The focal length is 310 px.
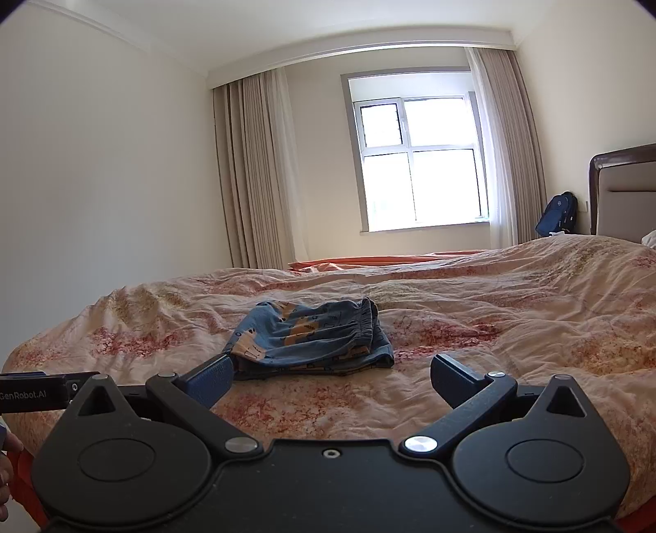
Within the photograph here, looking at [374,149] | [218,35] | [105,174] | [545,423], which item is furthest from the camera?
[374,149]

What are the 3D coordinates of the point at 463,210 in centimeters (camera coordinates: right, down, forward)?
(154.9, -85.6, 329.8)

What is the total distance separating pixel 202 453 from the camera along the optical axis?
0.166ft

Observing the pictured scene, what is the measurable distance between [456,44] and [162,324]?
10.539 ft

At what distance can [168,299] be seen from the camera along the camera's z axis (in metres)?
0.704

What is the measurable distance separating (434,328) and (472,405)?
14.78 inches

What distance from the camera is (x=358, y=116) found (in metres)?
3.213

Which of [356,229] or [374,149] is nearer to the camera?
[356,229]

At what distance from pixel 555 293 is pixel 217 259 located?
2738 mm

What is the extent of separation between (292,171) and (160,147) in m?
1.265

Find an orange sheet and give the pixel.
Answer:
(381, 260)

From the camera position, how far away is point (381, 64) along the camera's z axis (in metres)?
2.460

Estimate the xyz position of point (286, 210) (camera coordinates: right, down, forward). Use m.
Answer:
(-0.420, -0.679, 2.786)

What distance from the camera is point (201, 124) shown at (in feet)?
8.164

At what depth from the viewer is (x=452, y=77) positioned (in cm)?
254.5

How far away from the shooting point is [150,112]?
5.785 ft

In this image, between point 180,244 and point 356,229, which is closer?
point 180,244

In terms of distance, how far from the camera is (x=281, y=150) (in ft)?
8.780
